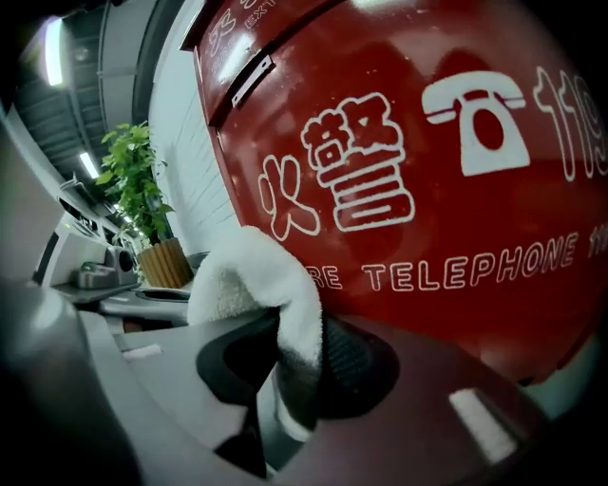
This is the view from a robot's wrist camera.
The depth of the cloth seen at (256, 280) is 87 millimetres.
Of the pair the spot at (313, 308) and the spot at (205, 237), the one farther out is the spot at (205, 237).
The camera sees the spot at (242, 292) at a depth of 87 millimetres.
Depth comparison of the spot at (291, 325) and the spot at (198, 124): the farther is the spot at (198, 124).
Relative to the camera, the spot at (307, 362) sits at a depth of 75 millimetres.
